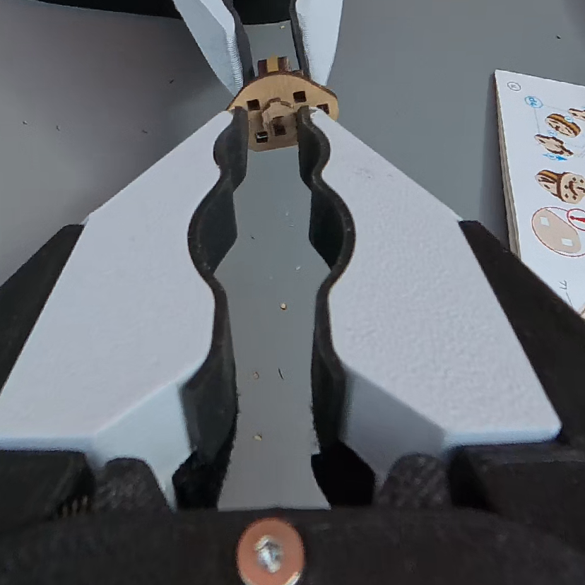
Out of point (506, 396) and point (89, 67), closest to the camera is point (506, 396).
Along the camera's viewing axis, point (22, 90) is 22.8 centimeters out.
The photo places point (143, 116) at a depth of 22.8 centimeters.
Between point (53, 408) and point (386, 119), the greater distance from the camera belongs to point (386, 119).
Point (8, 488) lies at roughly 6.5 centimeters from the camera.
